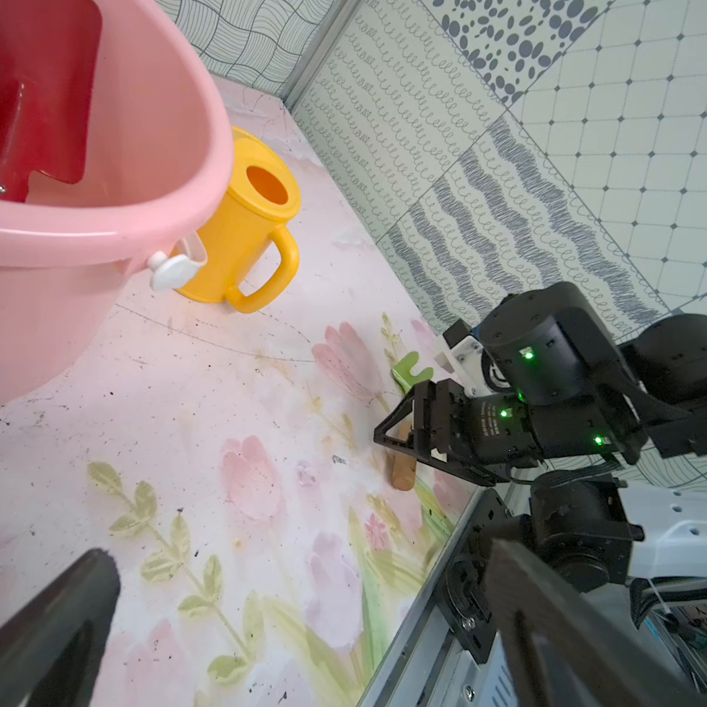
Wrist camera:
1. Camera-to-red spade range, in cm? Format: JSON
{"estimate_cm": 21.6}
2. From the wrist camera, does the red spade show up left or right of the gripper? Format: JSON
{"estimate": "left"}
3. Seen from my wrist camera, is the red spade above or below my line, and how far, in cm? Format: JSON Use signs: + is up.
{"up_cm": 9.1}
